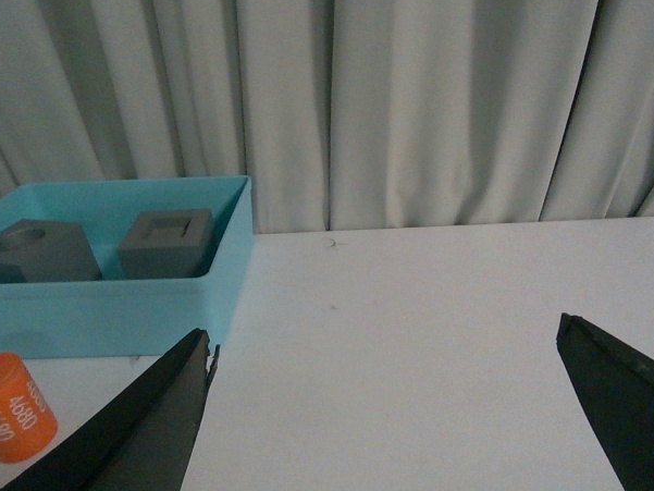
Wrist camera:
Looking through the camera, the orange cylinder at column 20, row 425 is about thirty-four centimetres away.
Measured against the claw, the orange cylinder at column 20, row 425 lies left.
